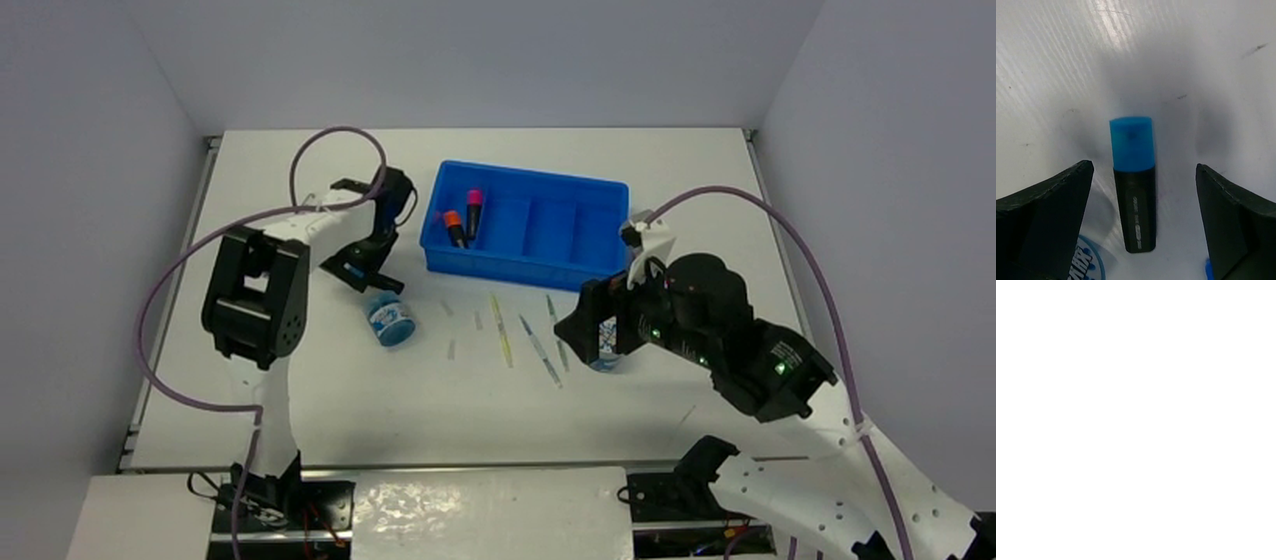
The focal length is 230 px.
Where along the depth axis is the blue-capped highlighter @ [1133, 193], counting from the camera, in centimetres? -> The blue-capped highlighter @ [1133, 193] is at a depth of 15.2 cm.
